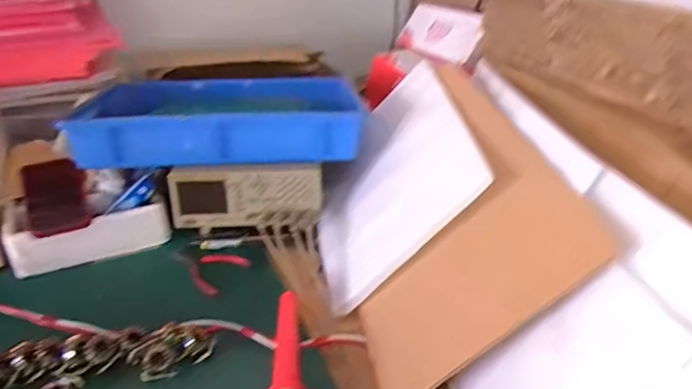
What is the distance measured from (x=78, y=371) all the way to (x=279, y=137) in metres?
0.39

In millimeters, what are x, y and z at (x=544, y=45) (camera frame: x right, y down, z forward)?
(234, -175, 625)

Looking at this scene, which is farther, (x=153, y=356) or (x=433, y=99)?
(x=433, y=99)

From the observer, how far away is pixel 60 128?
2.354 feet

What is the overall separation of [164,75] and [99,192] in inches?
11.95

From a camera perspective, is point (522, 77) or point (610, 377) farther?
point (522, 77)

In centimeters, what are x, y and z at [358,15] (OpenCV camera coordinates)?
(3.3, -47.0, 140.0)

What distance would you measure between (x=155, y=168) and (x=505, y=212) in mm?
479

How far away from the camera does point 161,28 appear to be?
97.1 centimetres

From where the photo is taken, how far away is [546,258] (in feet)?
2.22

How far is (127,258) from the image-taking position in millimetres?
781

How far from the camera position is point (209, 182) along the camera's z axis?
723 mm

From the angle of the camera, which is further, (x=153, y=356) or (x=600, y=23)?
(x=153, y=356)

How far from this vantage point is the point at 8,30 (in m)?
0.78

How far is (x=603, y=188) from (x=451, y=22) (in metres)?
0.65

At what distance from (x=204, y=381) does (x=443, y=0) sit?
1.13m

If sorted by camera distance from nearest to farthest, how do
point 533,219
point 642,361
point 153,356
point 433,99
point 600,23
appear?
point 642,361
point 600,23
point 153,356
point 533,219
point 433,99

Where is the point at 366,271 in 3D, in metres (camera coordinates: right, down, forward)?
(0.027, 0.098, 0.680)

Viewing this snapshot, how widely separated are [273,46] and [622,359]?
1.05 m

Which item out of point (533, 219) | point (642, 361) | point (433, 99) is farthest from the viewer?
point (433, 99)

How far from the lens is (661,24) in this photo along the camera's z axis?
0.46 meters

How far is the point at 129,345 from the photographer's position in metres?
0.61

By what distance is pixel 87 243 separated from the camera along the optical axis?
2.433 ft
